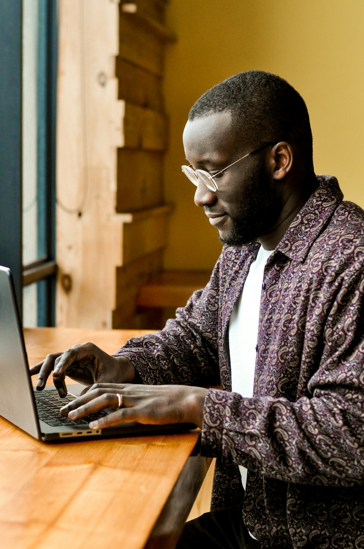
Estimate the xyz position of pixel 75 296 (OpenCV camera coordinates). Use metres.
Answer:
(-0.47, 0.10, 2.75)

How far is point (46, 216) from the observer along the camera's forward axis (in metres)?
2.75

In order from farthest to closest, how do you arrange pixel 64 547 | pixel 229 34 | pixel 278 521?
pixel 229 34, pixel 278 521, pixel 64 547

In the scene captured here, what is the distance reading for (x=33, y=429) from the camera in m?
0.98

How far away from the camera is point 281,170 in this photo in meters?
1.21

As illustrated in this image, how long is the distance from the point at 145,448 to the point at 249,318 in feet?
1.43

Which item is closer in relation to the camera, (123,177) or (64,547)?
(64,547)

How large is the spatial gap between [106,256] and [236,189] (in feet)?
5.00

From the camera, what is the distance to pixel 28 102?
102 inches

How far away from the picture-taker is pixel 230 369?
135 centimetres

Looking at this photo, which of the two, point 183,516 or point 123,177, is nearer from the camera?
point 183,516

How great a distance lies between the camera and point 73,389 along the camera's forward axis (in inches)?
48.4

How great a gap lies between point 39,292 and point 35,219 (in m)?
0.33

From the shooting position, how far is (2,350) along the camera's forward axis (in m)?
1.00

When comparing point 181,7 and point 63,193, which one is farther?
point 181,7

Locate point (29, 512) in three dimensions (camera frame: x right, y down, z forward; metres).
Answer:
(-0.19, 0.29, 0.76)

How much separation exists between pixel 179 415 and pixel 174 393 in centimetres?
4

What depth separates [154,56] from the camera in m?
3.03

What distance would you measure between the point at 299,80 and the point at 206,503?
6.99 ft

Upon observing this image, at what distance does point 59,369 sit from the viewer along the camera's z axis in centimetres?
115

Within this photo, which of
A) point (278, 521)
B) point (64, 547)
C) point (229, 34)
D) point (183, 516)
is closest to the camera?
point (64, 547)

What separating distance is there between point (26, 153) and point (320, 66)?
153 cm

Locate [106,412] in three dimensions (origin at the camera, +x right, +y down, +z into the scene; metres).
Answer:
(-0.13, 0.24, 1.06)
